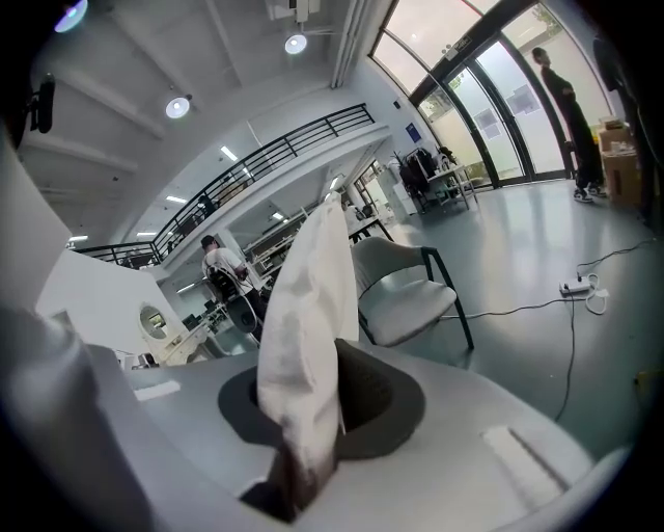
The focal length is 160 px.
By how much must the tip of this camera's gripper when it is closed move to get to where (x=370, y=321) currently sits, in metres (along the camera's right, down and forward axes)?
(0.219, 0.248, 0.652)

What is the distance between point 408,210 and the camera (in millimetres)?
4193

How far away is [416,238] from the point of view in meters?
2.634

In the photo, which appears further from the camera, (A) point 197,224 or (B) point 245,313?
(A) point 197,224

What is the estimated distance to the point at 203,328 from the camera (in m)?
2.101

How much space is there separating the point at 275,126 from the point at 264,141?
0.556m

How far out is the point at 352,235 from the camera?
1.853 m

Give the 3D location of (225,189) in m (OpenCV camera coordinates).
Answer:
(-2.892, -2.038, 3.673)

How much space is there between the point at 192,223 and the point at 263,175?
2.555 metres

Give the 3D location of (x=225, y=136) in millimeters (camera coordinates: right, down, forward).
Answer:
(-2968, -3608, 3263)

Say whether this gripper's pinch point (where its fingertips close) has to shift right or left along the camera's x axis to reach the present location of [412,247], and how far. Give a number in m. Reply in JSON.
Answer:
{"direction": "right", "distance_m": 0.463}

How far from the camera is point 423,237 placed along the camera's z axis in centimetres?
247.4

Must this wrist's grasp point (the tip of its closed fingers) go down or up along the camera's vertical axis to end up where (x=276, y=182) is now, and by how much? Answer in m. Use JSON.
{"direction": "up", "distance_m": 2.081}

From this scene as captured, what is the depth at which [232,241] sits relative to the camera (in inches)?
149.02

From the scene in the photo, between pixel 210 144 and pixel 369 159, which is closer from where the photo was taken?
pixel 210 144

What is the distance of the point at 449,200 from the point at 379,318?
356.0 cm

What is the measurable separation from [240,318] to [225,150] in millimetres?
4758

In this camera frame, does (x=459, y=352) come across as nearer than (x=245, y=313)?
Yes

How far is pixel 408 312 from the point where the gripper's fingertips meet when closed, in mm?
694

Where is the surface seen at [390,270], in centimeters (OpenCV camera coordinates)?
(37.9, 4.9, 93.1)

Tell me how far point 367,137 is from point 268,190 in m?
3.062

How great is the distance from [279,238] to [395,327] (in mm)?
4159

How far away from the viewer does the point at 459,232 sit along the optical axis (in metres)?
1.875

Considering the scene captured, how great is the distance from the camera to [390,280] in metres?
1.901

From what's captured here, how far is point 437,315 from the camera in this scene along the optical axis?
554 mm

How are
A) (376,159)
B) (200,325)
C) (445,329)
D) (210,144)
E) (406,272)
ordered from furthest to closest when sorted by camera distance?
(376,159)
(210,144)
(200,325)
(406,272)
(445,329)

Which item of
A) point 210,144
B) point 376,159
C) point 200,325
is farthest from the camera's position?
point 376,159
